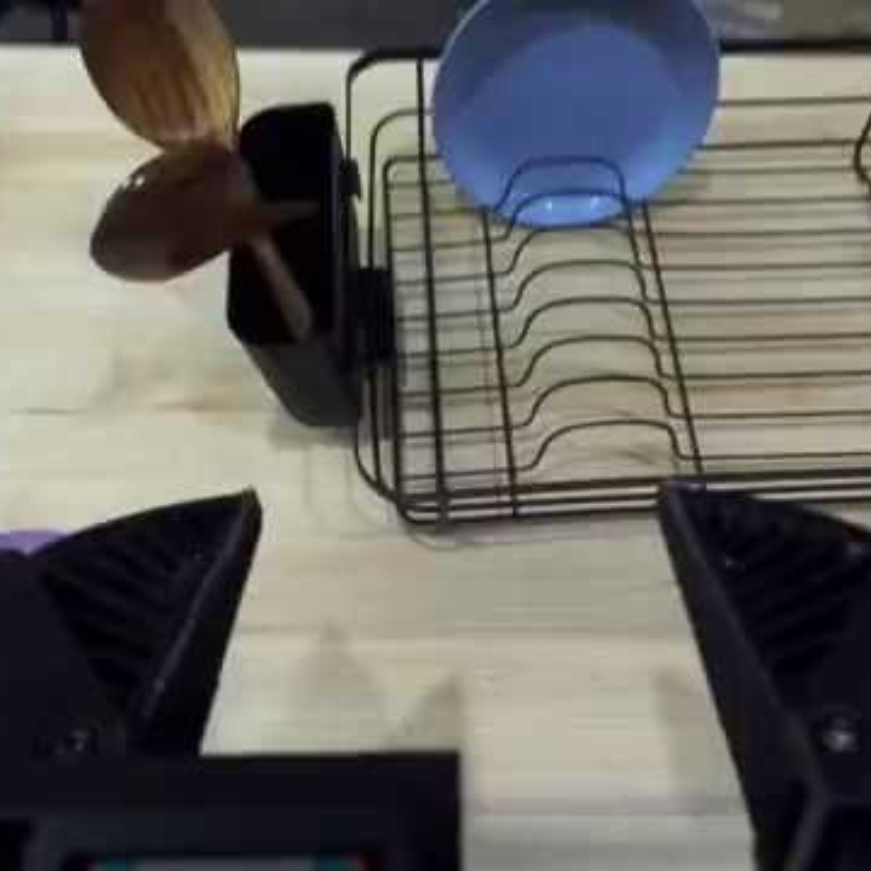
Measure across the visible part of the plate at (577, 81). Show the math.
Actual size ~ 17.4 cm
Edge pixels: (434, 113), (712, 113)
Size in the image = 712 - 434 = 278 px
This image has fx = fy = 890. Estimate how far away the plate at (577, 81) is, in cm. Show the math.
Distance from the camera = focal length * actual size / size in the image = 890 * 17.4 / 278 = 55.7 cm
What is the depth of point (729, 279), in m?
0.581
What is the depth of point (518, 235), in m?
0.594
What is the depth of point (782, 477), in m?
0.503
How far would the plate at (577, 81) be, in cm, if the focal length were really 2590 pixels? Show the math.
Distance from the camera = focal length * actual size / size in the image = 2590 * 17.4 / 278 = 162.1 cm
